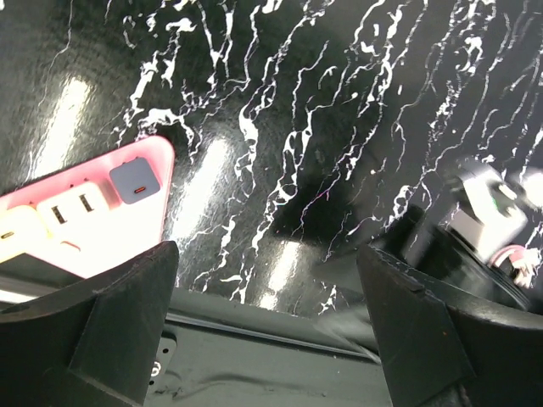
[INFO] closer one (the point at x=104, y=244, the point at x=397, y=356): The point at x=397, y=356.
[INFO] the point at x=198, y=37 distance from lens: 0.28 m.
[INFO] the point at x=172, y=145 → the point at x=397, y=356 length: 0.26 m.
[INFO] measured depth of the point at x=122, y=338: 0.09 m.
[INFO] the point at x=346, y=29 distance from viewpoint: 0.33 m.
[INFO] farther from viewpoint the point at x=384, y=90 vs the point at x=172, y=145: The point at x=384, y=90.
